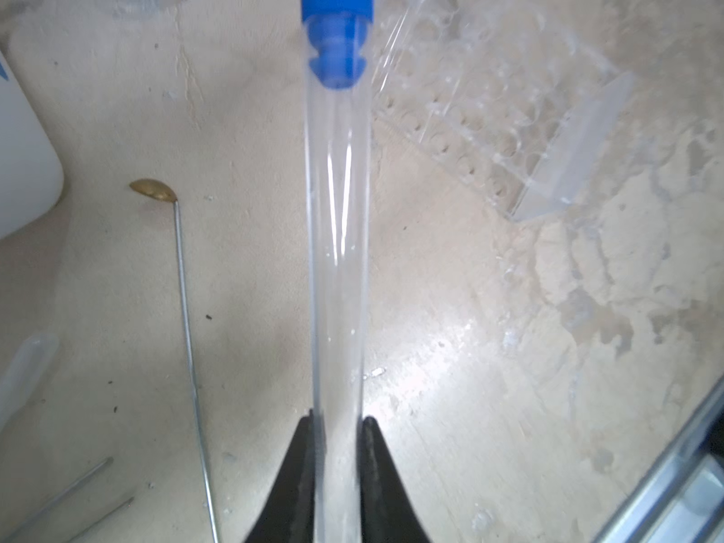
What's the camera's distance to the spoon-tipped rod seen at 188,330? (in mm) Answer in a sentence.
From where the picture was taken, the spoon-tipped rod seen at 188,330 is about 141 mm away.
How much distance separates the camera from the point at 648,418? (in mm) Answer in a sentence.
The point at 648,418 lies at roughly 188 mm from the camera.
How much distance separates the camera from the point at 597,388? (in mm) Answer in a sentence.
Along the camera's viewing axis, the point at 597,388 is 183 mm out.
Tell me if the point at 367,488 is farther away than the point at 544,53.
no
please estimate depth for the point at 695,152
(in mm) Answer in a sentence.
Seen from the camera, the point at 695,152 lies at a depth of 205 mm.
What's the range from the camera to the point at 693,130? (in mm) Answer in a sentence.
The camera sees the point at 693,130 at a depth of 206 mm.
Checking: how far is the point at 247,132 from my camera right now? (in mm) Answer in a sentence.
From where the picture was taken, the point at 247,132 is about 152 mm away.
Using depth, how far is the point at 597,388 from the spoon-tipped rod seen at 188,330? (in mm) Answer in a sentence.
As the crow flies, the point at 597,388 to the spoon-tipped rod seen at 188,330 is 222 mm.
